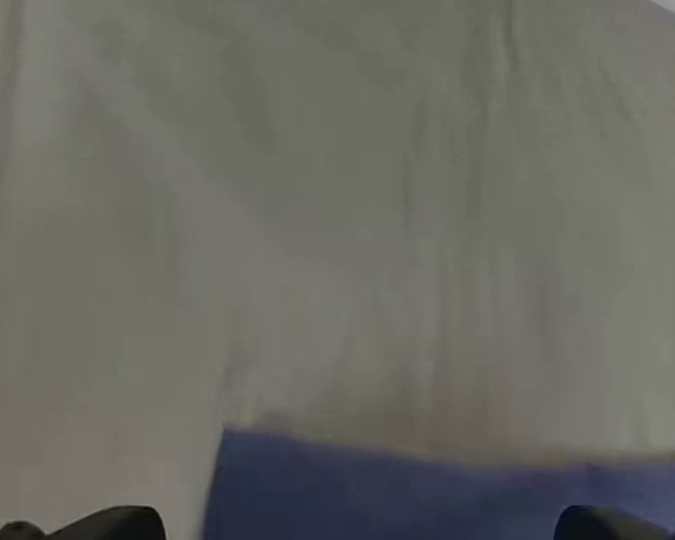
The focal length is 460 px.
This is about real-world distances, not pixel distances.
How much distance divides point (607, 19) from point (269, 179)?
43.5cm

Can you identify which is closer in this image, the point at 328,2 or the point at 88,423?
the point at 88,423

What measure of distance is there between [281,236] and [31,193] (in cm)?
10.8

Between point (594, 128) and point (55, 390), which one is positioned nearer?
point (55, 390)

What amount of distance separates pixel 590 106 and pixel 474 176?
14.0cm

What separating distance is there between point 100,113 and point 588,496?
0.258 meters

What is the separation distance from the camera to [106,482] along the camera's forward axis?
11.6cm

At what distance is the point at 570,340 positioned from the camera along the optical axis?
16.6cm

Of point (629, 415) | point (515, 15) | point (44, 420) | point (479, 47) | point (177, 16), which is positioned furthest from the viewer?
point (515, 15)

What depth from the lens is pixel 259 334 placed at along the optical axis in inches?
5.85

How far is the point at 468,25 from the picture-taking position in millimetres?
295

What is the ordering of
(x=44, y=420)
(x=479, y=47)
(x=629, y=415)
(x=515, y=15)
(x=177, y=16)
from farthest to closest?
(x=515, y=15) → (x=479, y=47) → (x=177, y=16) → (x=629, y=415) → (x=44, y=420)

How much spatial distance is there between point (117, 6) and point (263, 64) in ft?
0.405

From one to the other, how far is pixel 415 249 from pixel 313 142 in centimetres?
6.8

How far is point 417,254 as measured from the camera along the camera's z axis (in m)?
0.176

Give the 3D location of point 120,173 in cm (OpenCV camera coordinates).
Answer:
(-8.9, -4.1, 17.6)

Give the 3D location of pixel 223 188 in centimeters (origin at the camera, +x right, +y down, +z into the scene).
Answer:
(-4.5, -3.3, 17.9)

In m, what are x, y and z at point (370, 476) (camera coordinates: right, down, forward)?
(0.010, 0.062, 0.128)

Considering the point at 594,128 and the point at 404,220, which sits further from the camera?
the point at 594,128

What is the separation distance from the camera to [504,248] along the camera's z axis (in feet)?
0.607

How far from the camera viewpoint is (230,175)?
7.21 inches

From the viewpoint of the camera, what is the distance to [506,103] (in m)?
0.246

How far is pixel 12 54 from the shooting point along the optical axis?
0.216m
